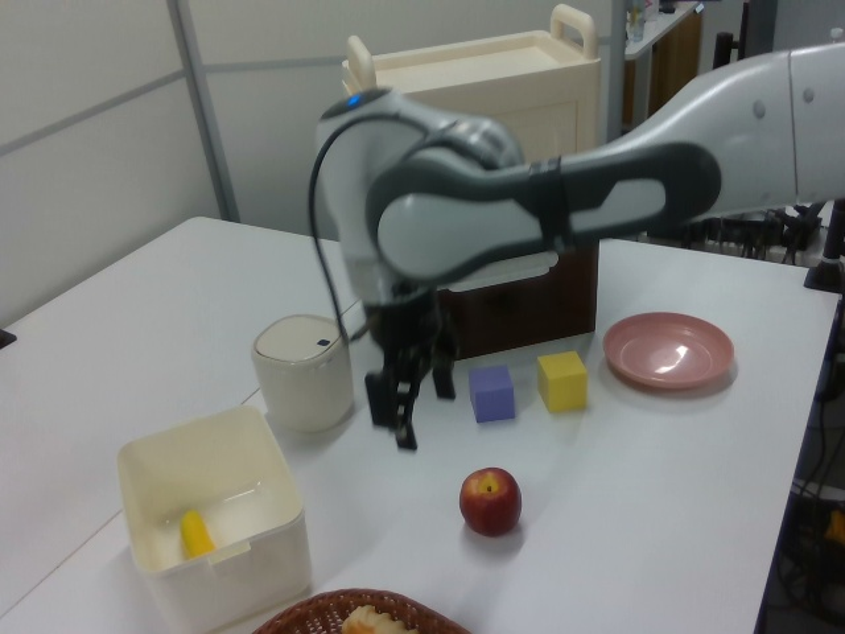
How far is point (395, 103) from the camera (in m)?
0.68
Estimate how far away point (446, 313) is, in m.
0.85
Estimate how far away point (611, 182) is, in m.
0.56
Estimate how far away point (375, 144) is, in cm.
67.9
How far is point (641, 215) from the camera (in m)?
0.57
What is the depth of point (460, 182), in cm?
58.6
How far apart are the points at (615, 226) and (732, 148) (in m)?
0.09
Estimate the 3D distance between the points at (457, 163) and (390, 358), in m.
0.24
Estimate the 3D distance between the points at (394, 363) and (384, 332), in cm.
3.6
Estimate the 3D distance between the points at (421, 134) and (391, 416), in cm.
27.1
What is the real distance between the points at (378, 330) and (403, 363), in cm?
4.1
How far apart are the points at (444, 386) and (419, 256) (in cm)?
30.8
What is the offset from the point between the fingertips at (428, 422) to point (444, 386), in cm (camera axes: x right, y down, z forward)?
1.8, -3.6, 2.3
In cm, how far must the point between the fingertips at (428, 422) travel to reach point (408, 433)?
5.3
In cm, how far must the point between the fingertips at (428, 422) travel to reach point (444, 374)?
5.5
